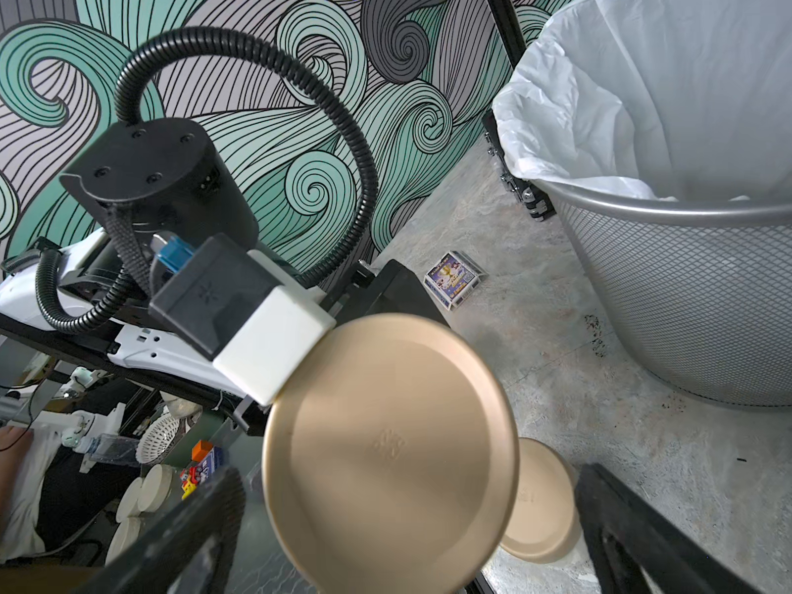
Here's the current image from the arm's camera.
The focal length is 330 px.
<question>Quick one: is the tan lid at (542, 535) leftward of the tool tip? Write 1 for yes and 0 for no.</question>
<answer>0</answer>
<question>From this vantage point, how far off is the tan lid at (542, 535) in cm?</question>
<answer>Approximately 24.7 centimeters.</answer>
<question>wrist camera: gripper needs up or down to point at the tan lid at (542, 535)?</question>
<answer>Down.</answer>
